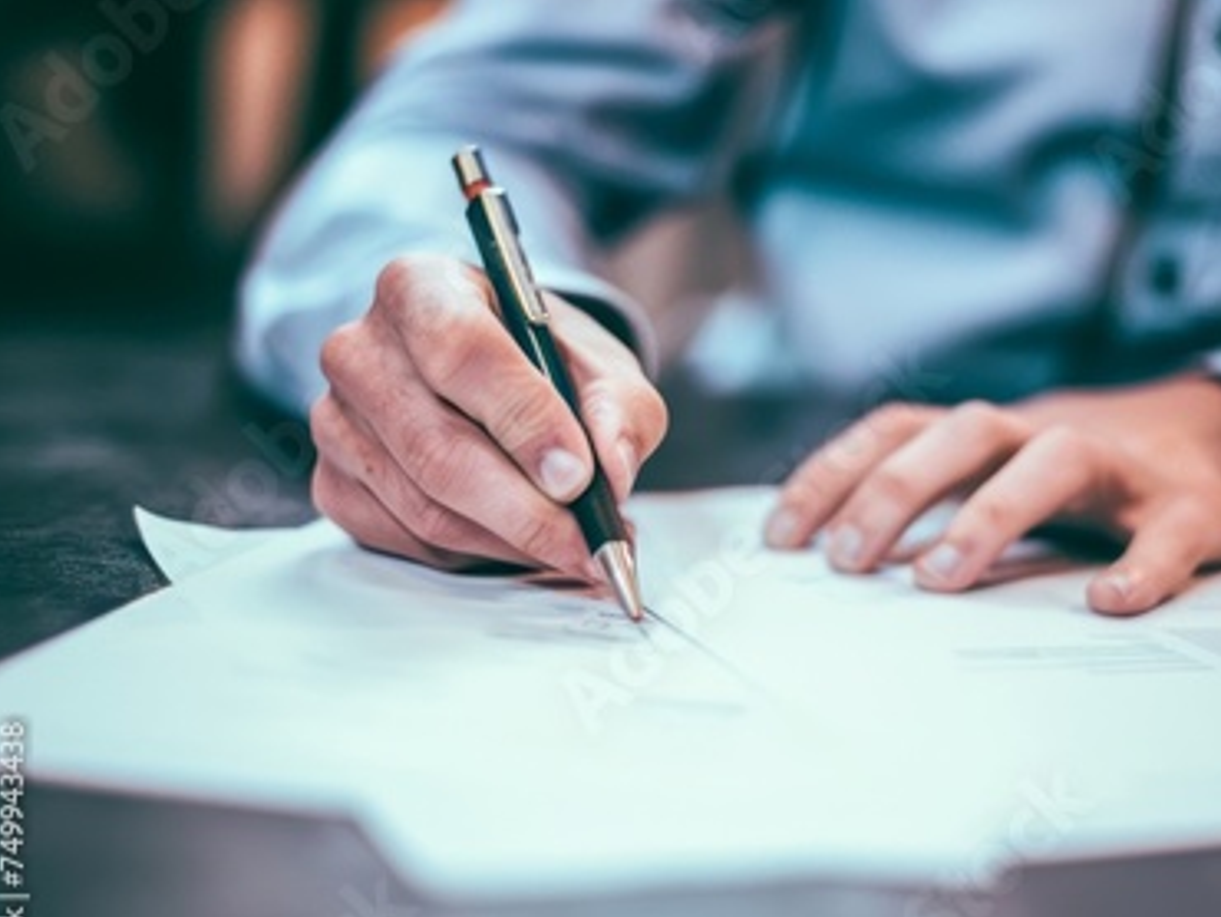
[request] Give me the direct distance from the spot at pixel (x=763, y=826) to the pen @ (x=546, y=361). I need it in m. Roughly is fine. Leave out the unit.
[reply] 0.17
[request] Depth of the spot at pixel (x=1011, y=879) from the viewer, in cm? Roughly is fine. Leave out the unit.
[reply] 38
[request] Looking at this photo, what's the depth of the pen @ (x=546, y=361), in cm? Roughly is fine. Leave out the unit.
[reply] 51
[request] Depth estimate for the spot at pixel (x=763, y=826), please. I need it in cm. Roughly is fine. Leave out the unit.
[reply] 39
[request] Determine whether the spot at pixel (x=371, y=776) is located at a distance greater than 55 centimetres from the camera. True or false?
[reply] False
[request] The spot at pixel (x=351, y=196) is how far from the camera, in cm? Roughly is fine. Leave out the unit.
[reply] 70
